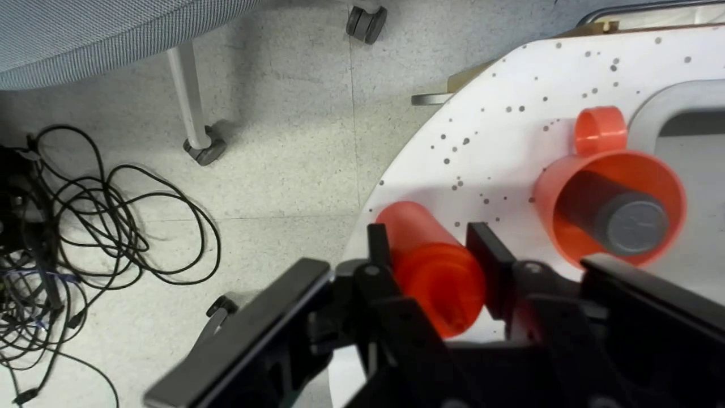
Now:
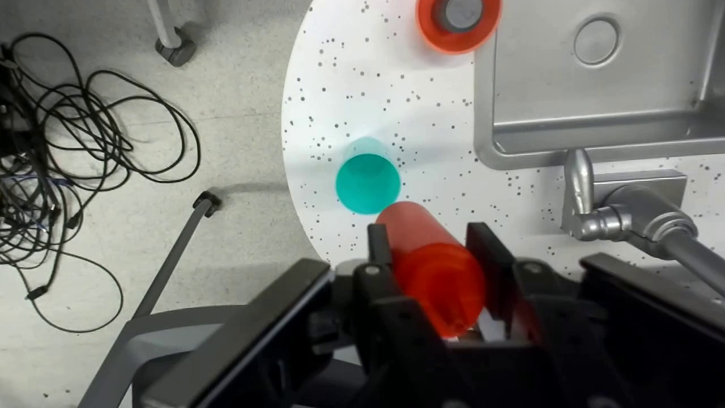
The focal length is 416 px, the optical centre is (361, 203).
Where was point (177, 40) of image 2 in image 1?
[206, 141]
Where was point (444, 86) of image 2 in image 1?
hidden
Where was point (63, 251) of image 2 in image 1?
[60, 352]
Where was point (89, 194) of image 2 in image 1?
[96, 291]
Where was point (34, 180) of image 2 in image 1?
[38, 275]
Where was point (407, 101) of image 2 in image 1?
hidden
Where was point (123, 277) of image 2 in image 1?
[121, 385]
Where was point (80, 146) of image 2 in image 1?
[93, 241]
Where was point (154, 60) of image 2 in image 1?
[181, 156]
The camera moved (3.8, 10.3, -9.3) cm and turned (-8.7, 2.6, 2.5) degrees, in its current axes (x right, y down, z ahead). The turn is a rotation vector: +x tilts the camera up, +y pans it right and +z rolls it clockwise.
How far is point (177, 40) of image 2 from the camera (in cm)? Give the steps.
In image 1: (206, 141)
Lens distortion: small
With the camera's turn undone = (206, 141) rotated by (8.7, -2.6, -2.5) degrees = (174, 80)
Shift in y = 80 − 40 = 40 px
Pixels from centre = 80 − 203 = -123 px
Depth = (focal length × move down − pixels from centre × move ahead) ÷ shift = (416 × 10.3 − (-123) × (-9.3)) ÷ 40 = (4284.8 − 1143.9) ÷ 40 = 3140.9 ÷ 40 = 78.5 cm
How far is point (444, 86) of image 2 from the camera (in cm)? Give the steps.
In image 1: hidden, so can't triangulate
Depth by eye ≈ 33.3 cm
